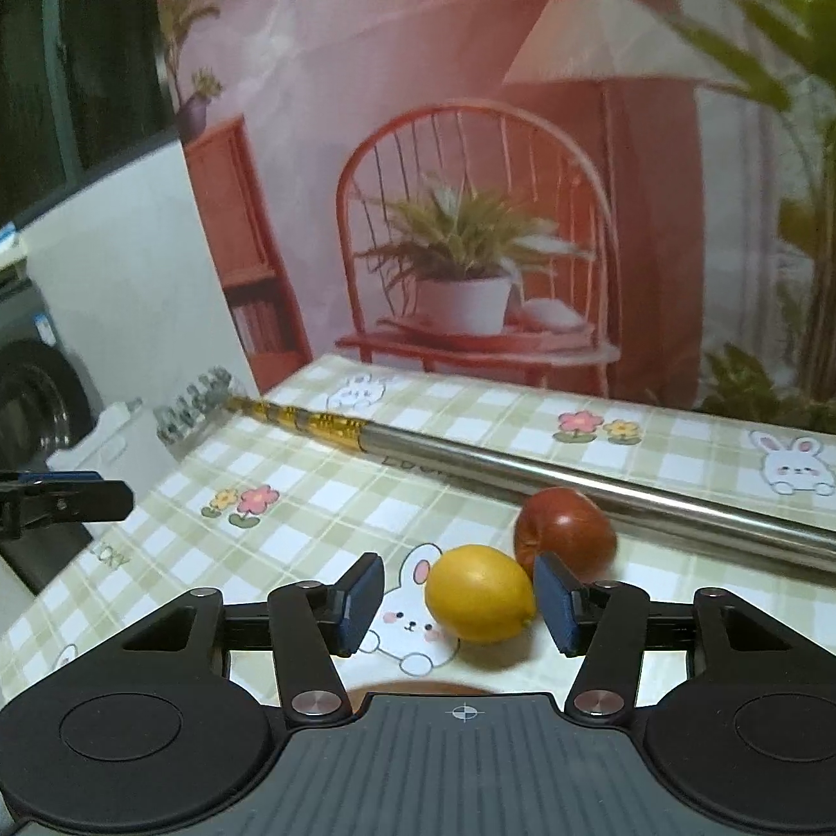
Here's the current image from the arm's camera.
Is there more horizontal room between the red apple and the left edge of the photo than between it and the right edge? Answer: yes
Would the red apple sit on the right once the photo is rotated through 180 degrees? Answer: no
